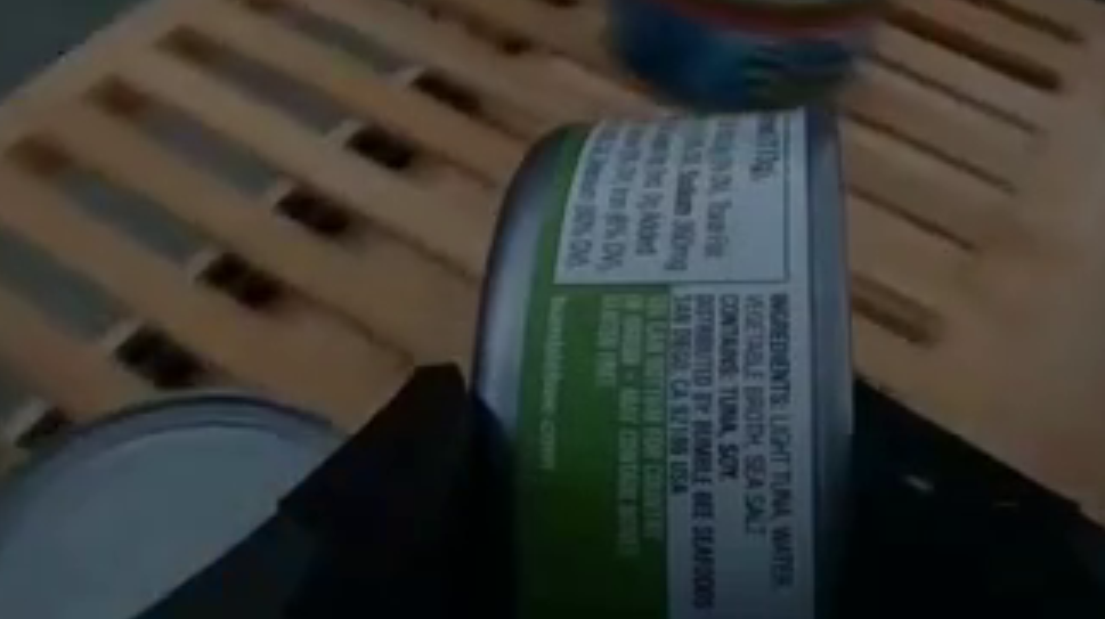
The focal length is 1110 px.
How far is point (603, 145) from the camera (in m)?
0.111
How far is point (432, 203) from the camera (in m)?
0.494
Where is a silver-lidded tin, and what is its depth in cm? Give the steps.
Pixel: (661, 343)
Opposite edges: (511, 480), (850, 474)
Span in pixels = √((850 − 511)² + (480 − 474)²) = 339 px
Actual span ≈ 2.7 cm
Depth = focal length × actual span ÷ span in pixels = 1110 × 2.7 ÷ 339 = 8.8 cm
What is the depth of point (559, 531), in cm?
9.0
